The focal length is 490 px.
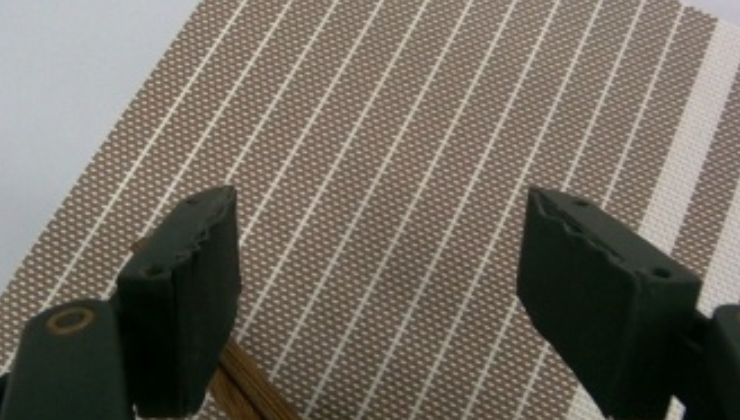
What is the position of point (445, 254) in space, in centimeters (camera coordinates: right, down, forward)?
(2.1, 1.2, 14.3)

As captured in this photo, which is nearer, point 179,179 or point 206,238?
point 206,238

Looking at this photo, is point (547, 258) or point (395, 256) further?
point (395, 256)

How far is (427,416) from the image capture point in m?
0.13

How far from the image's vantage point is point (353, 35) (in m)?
0.15

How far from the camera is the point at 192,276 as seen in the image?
71 millimetres

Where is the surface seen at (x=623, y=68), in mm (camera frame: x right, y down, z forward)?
(81, -45, 161)

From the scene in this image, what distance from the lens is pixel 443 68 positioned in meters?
0.15

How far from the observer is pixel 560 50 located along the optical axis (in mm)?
160

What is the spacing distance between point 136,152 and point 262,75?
0.04 m

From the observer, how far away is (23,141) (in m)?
0.14

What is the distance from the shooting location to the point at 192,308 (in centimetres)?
7.1

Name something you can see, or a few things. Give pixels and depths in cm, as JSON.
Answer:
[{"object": "striped mat", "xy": [402, 127], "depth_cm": 14.9}]

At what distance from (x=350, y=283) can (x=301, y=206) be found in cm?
2.6

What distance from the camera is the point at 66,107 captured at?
0.14 meters

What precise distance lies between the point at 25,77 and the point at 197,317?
0.12 meters

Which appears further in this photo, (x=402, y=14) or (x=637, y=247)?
(x=402, y=14)

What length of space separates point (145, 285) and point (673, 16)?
18.2 cm
